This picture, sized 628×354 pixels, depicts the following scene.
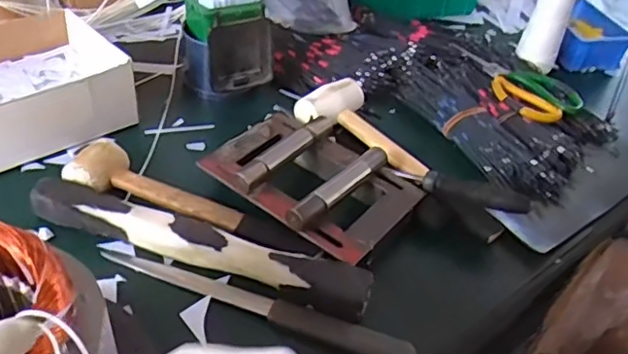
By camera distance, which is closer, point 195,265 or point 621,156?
point 195,265

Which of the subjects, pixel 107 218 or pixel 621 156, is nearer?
pixel 107 218

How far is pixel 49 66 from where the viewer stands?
2.277ft

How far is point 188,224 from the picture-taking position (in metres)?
0.509

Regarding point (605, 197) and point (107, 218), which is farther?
point (605, 197)

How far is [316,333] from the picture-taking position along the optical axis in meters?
0.476

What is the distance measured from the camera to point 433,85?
2.466 ft

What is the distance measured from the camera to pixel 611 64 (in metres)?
0.904

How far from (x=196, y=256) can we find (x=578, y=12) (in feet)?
2.526

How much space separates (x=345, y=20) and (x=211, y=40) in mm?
241

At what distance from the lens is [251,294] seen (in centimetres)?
49.9

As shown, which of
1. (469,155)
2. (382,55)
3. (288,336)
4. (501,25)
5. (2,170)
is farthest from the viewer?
(501,25)

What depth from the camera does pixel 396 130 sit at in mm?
740

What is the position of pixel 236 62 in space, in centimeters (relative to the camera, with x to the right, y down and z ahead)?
(-9.5, -13.9, 70.9)

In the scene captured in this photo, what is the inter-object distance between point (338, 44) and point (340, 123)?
0.553 ft

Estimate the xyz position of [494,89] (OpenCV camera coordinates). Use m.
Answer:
(0.224, -0.108, 0.742)

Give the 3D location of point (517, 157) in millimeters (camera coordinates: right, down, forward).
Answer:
(221, -22, 650)

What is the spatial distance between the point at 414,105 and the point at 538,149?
15.4 centimetres

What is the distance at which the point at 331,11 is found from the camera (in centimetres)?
81.1

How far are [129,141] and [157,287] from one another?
0.234 meters

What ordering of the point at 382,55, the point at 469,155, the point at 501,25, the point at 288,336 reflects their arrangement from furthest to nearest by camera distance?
1. the point at 501,25
2. the point at 382,55
3. the point at 469,155
4. the point at 288,336

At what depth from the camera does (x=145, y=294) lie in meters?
0.494

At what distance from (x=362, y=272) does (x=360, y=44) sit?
0.405 meters
